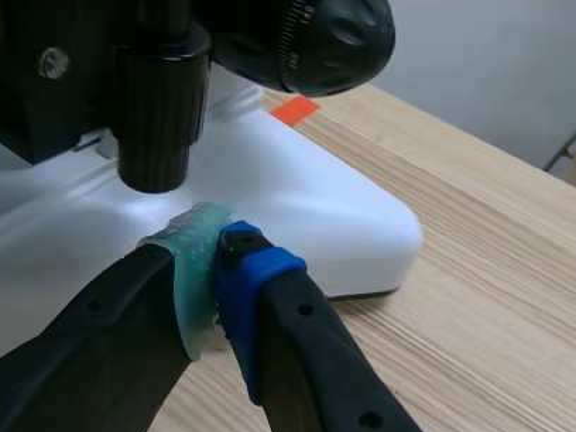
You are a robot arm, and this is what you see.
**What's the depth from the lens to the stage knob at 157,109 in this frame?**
Roughly 0.149 m.

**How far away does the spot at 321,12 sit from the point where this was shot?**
Roughly 0.171 m.

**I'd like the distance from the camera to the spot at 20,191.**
The spot at 20,191 sits about 0.177 m away.

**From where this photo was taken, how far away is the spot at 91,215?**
About 0.186 m from the camera.

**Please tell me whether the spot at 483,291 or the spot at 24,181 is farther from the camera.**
That would be the spot at 483,291.

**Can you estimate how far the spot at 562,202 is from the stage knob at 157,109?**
Straight line: 0.299 m.

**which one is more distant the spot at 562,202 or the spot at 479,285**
My answer is the spot at 562,202.

